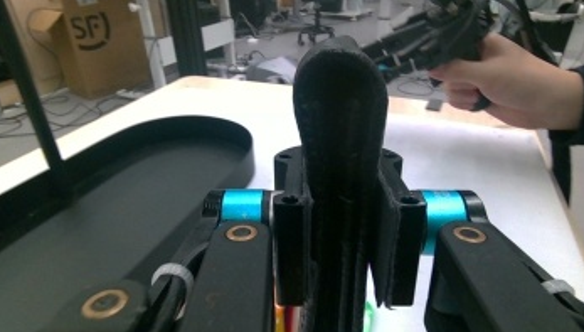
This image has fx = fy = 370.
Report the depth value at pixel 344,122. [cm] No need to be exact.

8

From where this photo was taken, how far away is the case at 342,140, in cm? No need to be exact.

8

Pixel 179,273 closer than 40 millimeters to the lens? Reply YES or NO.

NO.

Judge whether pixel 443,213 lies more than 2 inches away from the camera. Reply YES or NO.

YES.

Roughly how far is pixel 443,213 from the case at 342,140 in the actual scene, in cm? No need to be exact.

3

